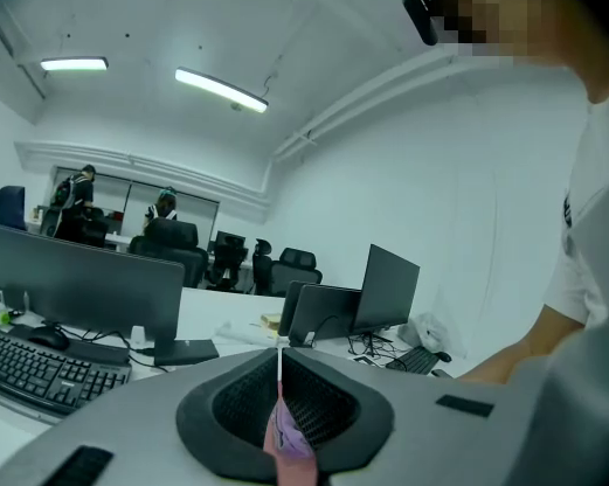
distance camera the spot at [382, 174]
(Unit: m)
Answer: Around 1.74 meters.
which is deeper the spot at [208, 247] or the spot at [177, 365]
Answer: The spot at [208, 247].
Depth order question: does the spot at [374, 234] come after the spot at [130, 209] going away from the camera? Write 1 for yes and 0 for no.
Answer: 0
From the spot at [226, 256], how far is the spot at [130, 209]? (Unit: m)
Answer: Around 2.25 meters.
